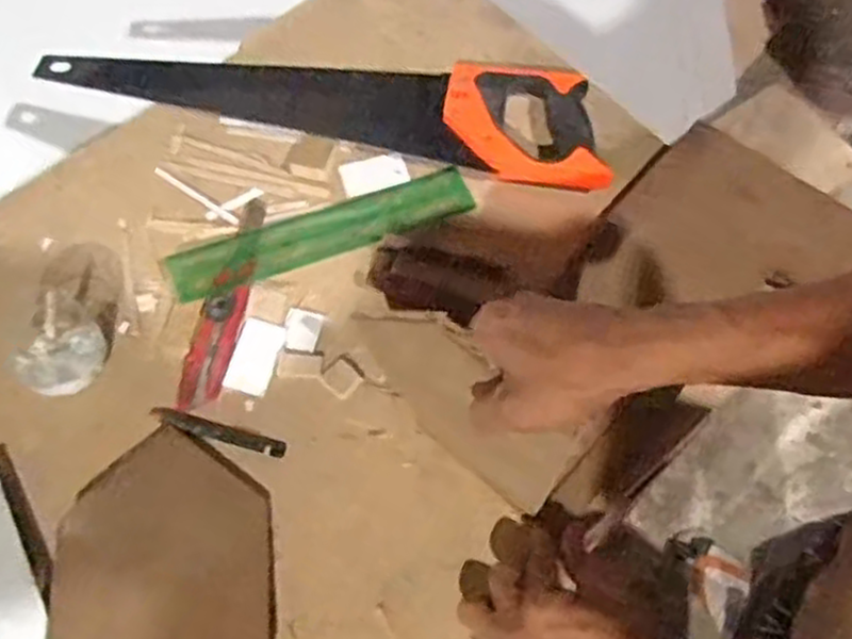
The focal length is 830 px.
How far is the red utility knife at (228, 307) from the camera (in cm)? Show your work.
Opposite edges: (260, 199), (190, 411)
Real span across the view ≈ 17.5 cm
Span in pixels = √((260 − 190)² + (411 − 199)²) = 223 px
Distance = focal length × real span ÷ span in pixels = 830 × 17.5 ÷ 223 = 65.1 cm
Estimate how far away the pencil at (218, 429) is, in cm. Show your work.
Opposite edges: (150, 413), (286, 451)
Real span across the view ≈ 10.4 cm
Span in pixels = √((286 − 150)² + (451 − 413)²) = 141 px
Distance = focal length × real span ÷ span in pixels = 830 × 10.4 ÷ 141 = 61.2 cm
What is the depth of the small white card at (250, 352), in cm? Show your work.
Opposite edges: (268, 322), (242, 393)
Real span across the view ≈ 5.7 cm
Span in pixels = √((268 − 242)² + (393 − 322)²) = 76 px
Distance = focal length × real span ÷ span in pixels = 830 × 5.7 ÷ 76 = 62.2 cm
